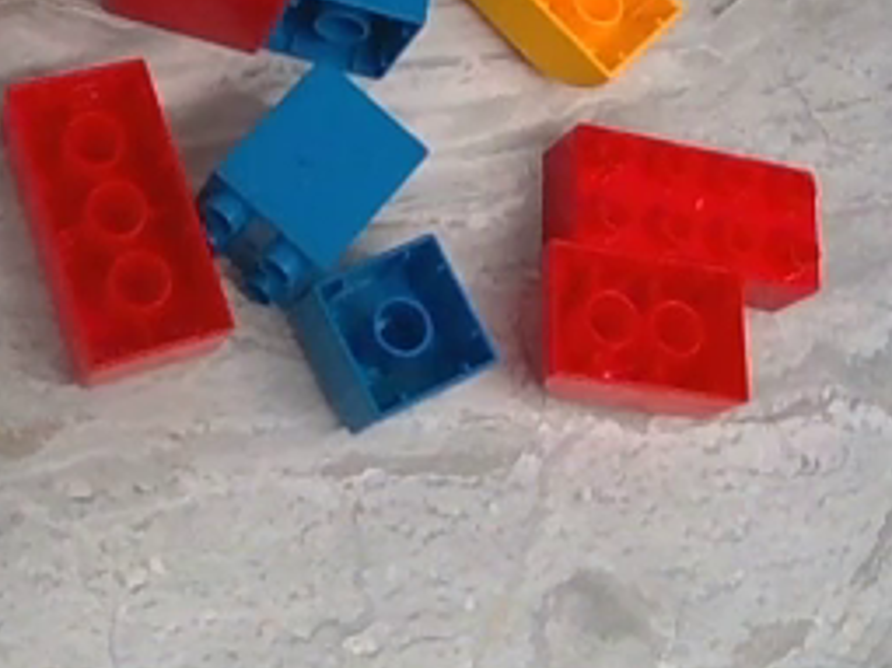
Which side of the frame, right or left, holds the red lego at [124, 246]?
left
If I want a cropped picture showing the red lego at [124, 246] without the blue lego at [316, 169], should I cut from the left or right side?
right
